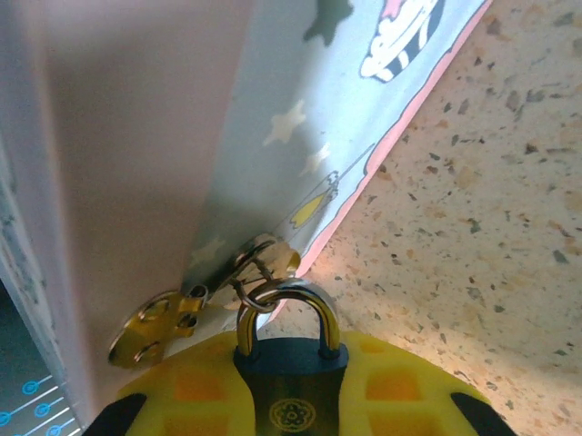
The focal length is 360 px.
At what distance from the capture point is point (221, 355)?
7.9 centimetres

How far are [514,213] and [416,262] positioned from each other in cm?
2.8

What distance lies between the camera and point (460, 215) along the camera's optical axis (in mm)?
82

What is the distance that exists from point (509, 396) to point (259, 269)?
0.071 metres

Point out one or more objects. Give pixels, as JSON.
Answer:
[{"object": "padlock", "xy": [291, 411]}]

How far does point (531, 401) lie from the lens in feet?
0.282

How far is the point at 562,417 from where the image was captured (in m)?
0.082

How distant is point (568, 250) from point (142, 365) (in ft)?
0.318

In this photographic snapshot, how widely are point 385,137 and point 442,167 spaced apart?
0.015 meters

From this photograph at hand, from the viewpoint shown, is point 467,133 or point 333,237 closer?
point 467,133

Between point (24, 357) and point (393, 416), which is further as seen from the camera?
point (24, 357)

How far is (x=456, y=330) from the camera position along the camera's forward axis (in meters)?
0.094

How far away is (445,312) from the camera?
0.308ft

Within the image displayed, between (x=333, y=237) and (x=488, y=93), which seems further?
(x=333, y=237)

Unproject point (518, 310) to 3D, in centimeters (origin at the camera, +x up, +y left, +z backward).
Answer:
(-2.1, -5.2, -8.0)

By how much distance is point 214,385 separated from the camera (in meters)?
0.068

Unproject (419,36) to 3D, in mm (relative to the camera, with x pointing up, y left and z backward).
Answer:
(33, -23, -64)

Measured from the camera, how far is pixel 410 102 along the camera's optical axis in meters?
0.077
